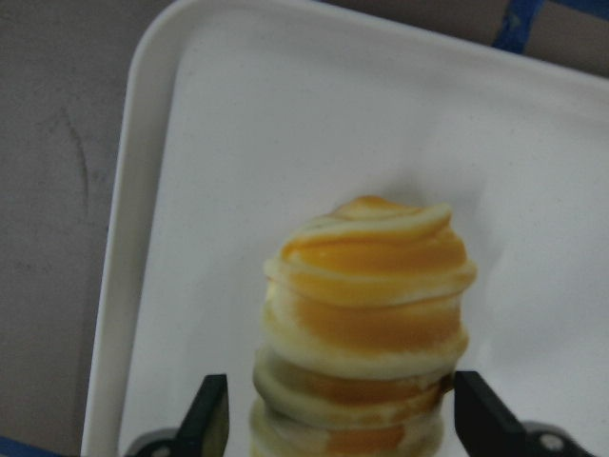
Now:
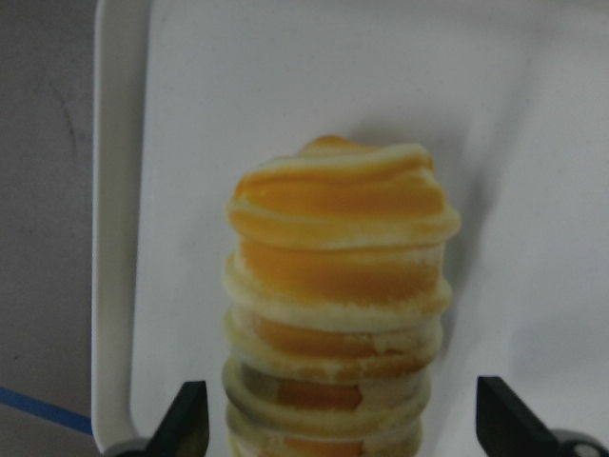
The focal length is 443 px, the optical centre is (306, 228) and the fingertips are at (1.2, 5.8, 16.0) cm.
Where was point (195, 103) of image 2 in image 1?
[217, 152]
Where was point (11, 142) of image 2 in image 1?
[19, 178]
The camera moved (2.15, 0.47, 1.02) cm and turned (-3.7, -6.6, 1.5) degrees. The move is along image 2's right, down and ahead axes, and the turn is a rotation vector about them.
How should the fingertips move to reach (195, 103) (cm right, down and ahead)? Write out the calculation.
Same point in image 1: (217, 152)
Lens distortion: small
Without the rotation = (217, 152) rotated by (3.7, 6.6, -1.5) degrees = (266, 125)
Parallax in x = 266 − 195 = 71 px
Pixels from centre = 266 − 306 = -40 px
Depth = (focal length × move right − pixels from centre × move ahead) ÷ parallax = (443 × 2.15 − (-40) × 1.02) ÷ 71 = (952.45 − (-40.8)) ÷ 71 = 993.25 ÷ 71 = 14.0 cm
Right of the camera = (x − centre x) × depth ÷ focal length = (195 − 306) × 14.0 ÷ 443 = -3.5 cm
Down from the camera = (y − centre y) × depth ÷ focal length = (103 − 228) × 14.0 ÷ 443 = -4.0 cm
From the fingertips = (right, down, depth) − fingertips = (-3.5, -4.0, 14.0) − (1.2, 5.8, 16.0) = (-4.7, -9.8, -2.0) cm
Is that point where the fingertips would close? no
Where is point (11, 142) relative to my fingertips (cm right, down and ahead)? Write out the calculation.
Same point in image 1: (19, 178)
Lens distortion: small
Without the rotation = (19, 178) rotated by (3.7, 6.6, -1.5) degrees = (83, 159)
Parallax in x = 83 − 11 = 72 px
Pixels from centre = 83 − 306 = -223 px
Depth = (focal length × move right − pixels from centre × move ahead) ÷ parallax = (443 × 2.15 − (-223) × 1.02) ÷ 72 = (952.45 − (-227.46)) ÷ 72 = 1179.91 ÷ 72 = 16.4 cm
Right of the camera = (x − centre x) × depth ÷ focal length = (11 − 306) × 16.4 ÷ 443 = -10.9 cm
Down from the camera = (y − centre y) × depth ÷ focal length = (142 − 228) × 16.4 ÷ 443 = -3.2 cm
From the fingertips = (right, down, depth) − fingertips = (-10.9, -3.2, 16.4) − (1.2, 5.8, 16.0) = (-12.1, -9.0, 0.4) cm
Is that point where the fingertips would close? no
